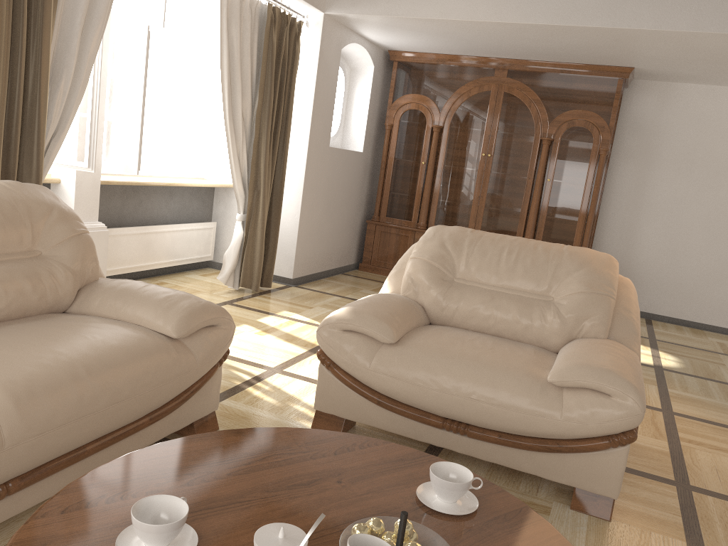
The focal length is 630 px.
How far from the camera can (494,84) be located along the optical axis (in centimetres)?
612

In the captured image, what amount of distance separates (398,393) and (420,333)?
1.01ft

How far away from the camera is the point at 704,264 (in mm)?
6112

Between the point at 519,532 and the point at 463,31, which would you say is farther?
the point at 463,31

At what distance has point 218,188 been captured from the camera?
5.75m

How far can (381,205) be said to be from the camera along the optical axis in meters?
6.70

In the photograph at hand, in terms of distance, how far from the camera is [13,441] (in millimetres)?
1612

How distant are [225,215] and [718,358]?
14.2ft

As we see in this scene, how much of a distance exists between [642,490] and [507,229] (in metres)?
3.89

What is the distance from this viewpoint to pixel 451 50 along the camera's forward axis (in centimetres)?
598

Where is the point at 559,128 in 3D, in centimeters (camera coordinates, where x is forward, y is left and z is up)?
(594, -185, 136)

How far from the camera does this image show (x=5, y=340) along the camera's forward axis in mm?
1922

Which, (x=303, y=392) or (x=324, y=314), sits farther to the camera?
(x=324, y=314)

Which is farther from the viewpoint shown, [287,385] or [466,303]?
[287,385]

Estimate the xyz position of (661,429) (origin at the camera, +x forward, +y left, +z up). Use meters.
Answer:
(3.30, -1.56, -0.82)

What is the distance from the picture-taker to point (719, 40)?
4.34m

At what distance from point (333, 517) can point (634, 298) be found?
209 cm

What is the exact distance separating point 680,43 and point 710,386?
2.44 m

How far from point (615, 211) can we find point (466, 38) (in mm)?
2368

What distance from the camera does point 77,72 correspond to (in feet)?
10.8

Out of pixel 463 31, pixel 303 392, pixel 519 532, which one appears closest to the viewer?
pixel 519 532

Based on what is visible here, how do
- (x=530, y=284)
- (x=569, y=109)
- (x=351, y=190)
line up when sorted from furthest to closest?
1. (x=351, y=190)
2. (x=569, y=109)
3. (x=530, y=284)

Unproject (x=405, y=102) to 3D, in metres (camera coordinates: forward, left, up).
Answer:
(6.47, -0.43, 1.75)
